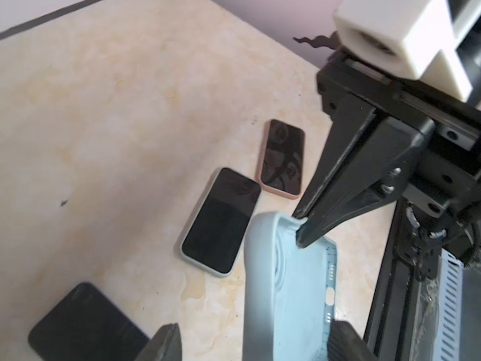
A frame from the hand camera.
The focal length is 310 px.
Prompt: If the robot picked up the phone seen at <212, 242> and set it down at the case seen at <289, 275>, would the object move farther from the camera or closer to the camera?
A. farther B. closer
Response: B.

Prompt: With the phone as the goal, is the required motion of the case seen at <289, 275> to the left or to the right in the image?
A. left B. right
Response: A.

